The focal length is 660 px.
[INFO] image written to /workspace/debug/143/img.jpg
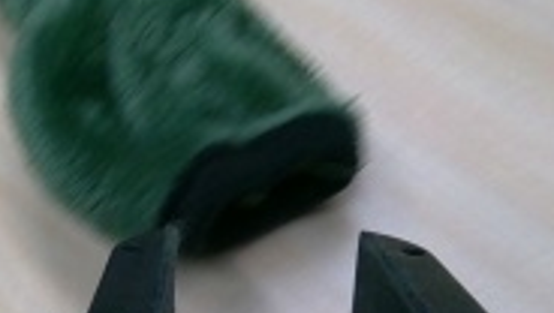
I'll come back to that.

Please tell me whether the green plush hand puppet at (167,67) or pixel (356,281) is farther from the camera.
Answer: The green plush hand puppet at (167,67).
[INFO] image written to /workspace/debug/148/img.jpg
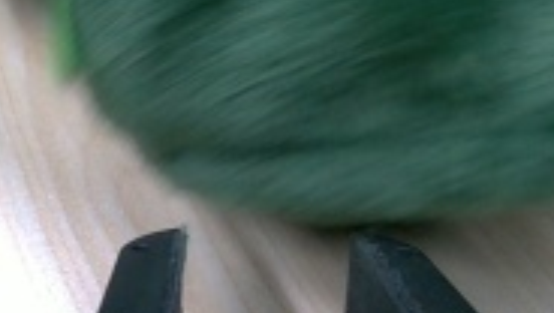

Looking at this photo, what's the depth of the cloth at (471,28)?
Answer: Approximately 0.105 m.
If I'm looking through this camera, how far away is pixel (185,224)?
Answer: Approximately 0.142 m.
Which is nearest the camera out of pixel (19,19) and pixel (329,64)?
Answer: Pixel (329,64).
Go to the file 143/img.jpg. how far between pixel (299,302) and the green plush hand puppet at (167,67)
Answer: Approximately 0.058 m.
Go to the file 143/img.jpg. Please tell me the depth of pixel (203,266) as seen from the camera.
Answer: Approximately 0.139 m.
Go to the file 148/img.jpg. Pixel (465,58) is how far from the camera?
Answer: Approximately 0.106 m.
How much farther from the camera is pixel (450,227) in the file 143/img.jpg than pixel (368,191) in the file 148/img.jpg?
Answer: 0.036 m.
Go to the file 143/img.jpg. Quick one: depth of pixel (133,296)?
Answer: Approximately 0.075 m.
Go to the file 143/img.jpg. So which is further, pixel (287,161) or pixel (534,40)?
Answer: Pixel (534,40).
